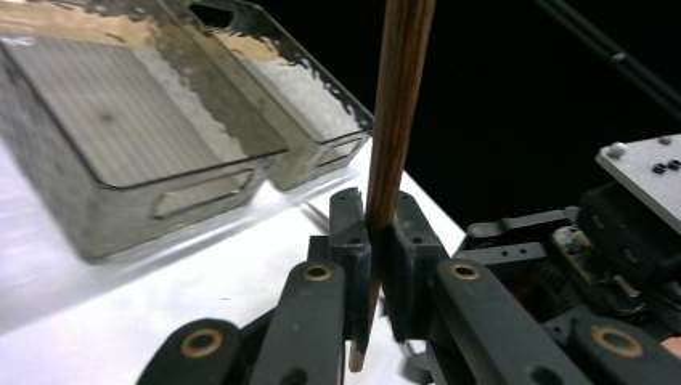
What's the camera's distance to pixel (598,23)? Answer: 86.0 cm
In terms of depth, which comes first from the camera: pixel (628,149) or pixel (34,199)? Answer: pixel (628,149)
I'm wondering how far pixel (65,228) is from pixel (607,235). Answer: 31.2 cm
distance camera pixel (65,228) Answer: 22.5 cm
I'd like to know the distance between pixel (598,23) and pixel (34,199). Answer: 113.8 cm
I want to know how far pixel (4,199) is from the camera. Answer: 22.1 cm
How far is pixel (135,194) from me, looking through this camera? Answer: 19.7 cm
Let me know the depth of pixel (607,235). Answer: 16.4 cm
